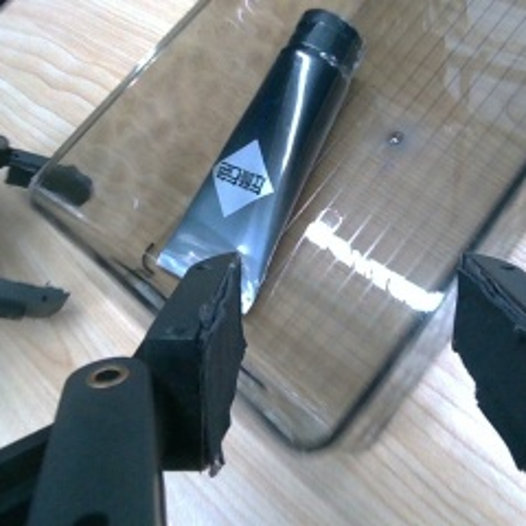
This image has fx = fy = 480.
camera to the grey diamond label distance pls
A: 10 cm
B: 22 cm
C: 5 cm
B
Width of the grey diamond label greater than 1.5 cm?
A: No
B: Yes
B
